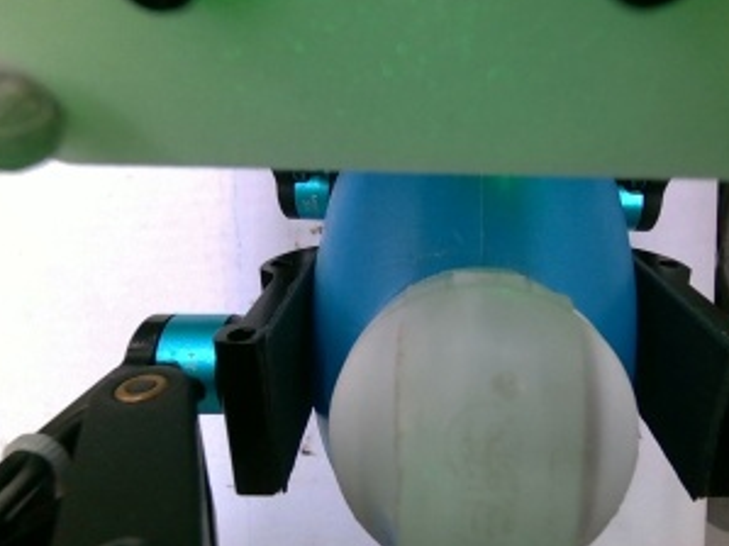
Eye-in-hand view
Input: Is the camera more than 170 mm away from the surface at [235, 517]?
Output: Yes
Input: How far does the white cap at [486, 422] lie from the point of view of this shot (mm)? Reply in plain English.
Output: 57 mm.
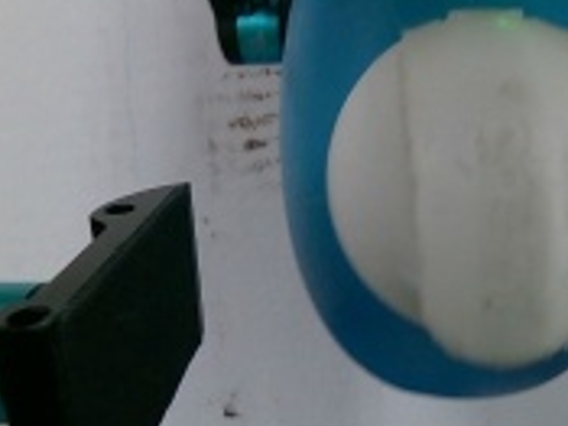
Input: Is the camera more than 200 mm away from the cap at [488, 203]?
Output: No
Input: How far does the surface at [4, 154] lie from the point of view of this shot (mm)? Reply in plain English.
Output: 377 mm.
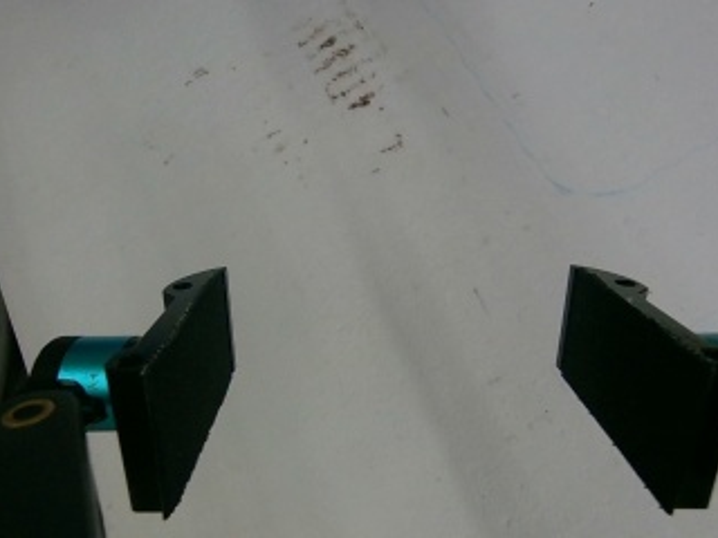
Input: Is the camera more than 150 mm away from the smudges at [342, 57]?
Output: Yes
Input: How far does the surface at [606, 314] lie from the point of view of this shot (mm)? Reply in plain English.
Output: 89 mm.
